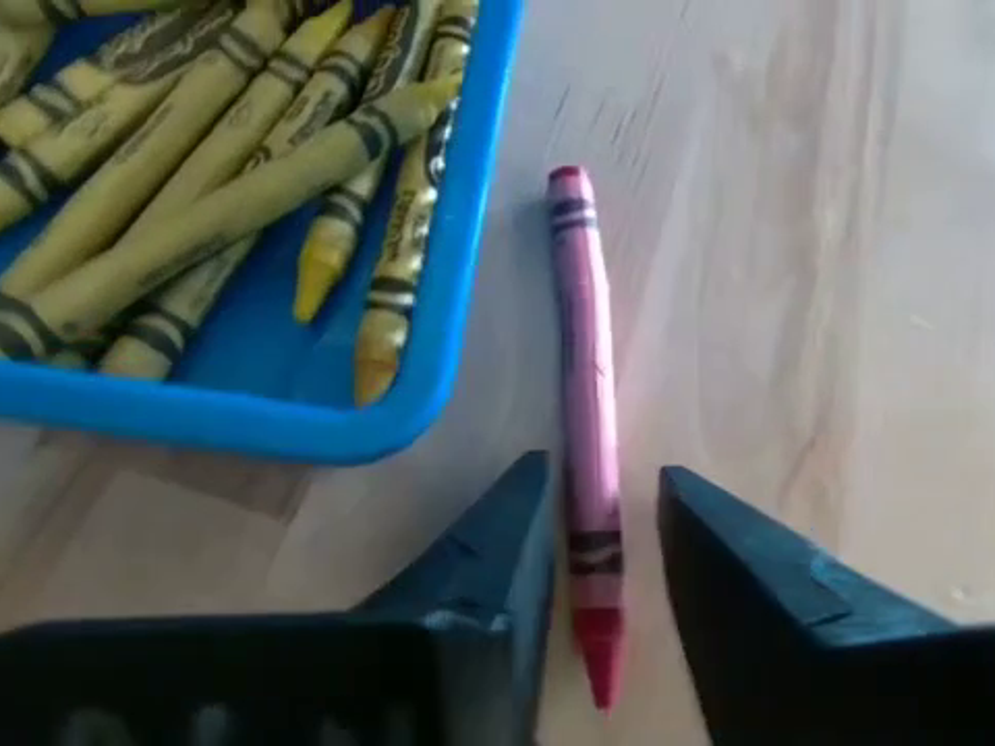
To set a cup down as far from the blue basket at 262,359 as possible, which side of the image should it go on, right or left?
A. right
B. left
A
After a left-right mirror of this image, would the part of the blue basket at 262,359 sit in the left or right half?
A. left
B. right
B
